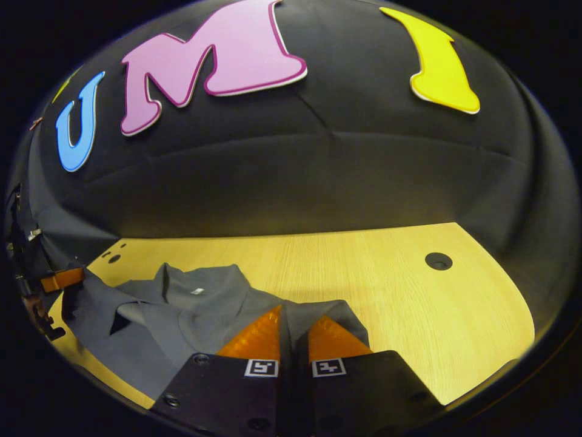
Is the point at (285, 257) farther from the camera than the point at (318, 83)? Yes
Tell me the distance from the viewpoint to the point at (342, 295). Approximately 25.5 centimetres.
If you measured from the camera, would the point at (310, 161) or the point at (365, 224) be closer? I'd say the point at (310, 161).
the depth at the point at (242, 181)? Around 33.1 centimetres.
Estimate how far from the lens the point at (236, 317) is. The point at (236, 317) sits about 23.0 centimetres away.
